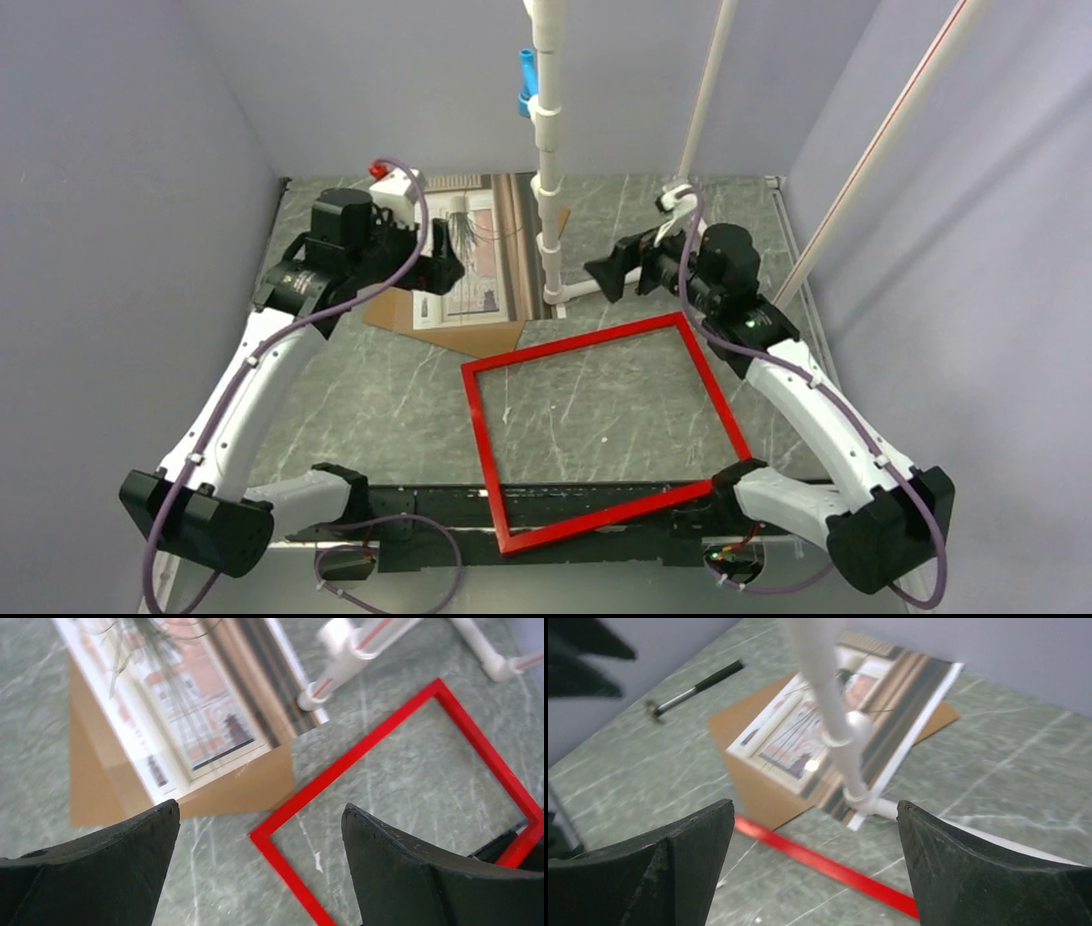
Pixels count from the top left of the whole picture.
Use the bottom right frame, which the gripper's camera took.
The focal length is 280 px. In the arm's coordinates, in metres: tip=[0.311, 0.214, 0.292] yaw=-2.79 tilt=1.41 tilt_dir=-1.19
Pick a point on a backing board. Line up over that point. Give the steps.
Backing board: pixel (753, 784)
Spot straight below the gripper: (854, 883)
Gap right in the picture ≈ -0.171 m
Gap up in the picture ≈ 0.172 m
Picture right, in the arm's axes = (cos(yaw), sin(yaw)) = (cos(-2.79), sin(-2.79)) = (-0.939, -0.344)
Picture up, in the arm's axes = (-sin(yaw), cos(yaw)) = (0.344, -0.939)
Move = gap right × picture right + gap up × picture up = -0.171 × (-0.939, -0.344) + 0.172 × (0.344, -0.939) = (0.220, -0.103) m
New position = tip + move = (0.311, 0.214) + (0.220, -0.103) = (0.531, 0.111) m
Distance to move = √(0.220² + (-0.103)²) = 0.243 m
Lined up before moving (within 0.02 m)? 0.243 ≥ 0.02, so no
